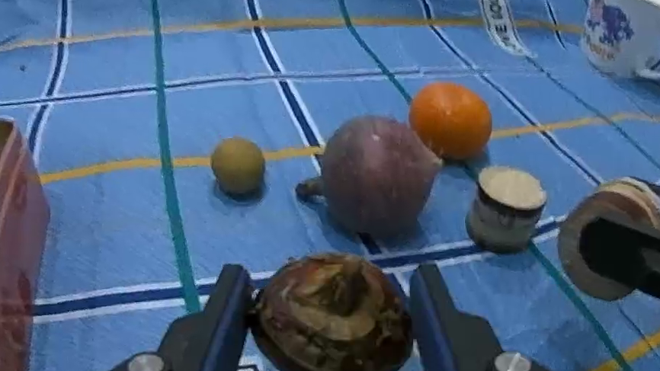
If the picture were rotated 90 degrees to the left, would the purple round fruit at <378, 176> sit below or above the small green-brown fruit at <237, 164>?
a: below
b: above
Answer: b
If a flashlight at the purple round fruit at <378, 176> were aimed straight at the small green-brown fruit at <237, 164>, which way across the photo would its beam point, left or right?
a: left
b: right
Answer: a
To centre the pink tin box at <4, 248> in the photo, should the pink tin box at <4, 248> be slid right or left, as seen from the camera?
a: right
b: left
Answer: a
